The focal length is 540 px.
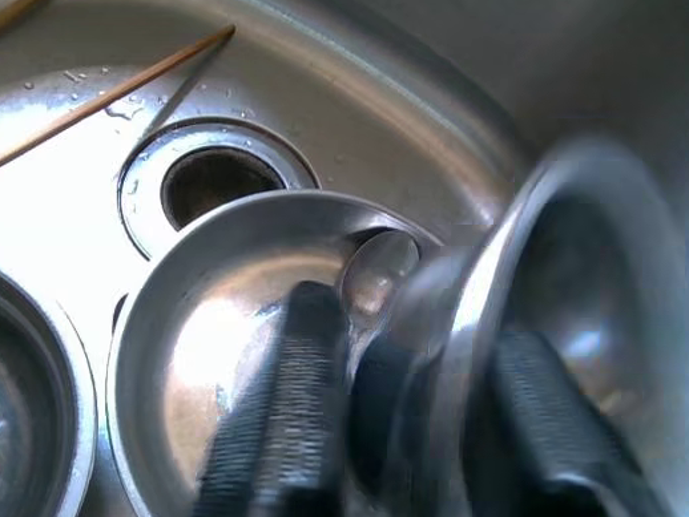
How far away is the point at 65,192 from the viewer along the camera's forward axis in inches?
10.45

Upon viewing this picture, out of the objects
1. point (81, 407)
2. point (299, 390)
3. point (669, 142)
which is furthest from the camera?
point (669, 142)

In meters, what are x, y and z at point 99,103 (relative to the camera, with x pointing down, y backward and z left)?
(-0.083, -0.286, 0.130)

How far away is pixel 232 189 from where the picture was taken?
300 millimetres

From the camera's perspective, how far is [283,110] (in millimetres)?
317

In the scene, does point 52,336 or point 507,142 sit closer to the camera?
point 52,336

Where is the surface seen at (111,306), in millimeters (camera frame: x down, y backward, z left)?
(22, -251, 108)

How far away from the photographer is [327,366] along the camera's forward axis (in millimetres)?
68

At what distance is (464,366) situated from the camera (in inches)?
2.83

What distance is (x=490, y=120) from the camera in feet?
1.011

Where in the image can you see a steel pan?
(544,279)

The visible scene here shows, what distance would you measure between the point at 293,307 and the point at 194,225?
16.2 cm

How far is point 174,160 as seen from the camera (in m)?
0.293

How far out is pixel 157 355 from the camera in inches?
8.91

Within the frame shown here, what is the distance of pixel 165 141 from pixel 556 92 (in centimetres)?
20.6

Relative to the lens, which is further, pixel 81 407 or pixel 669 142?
pixel 669 142

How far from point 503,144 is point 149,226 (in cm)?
19.7

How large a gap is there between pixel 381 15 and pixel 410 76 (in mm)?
38
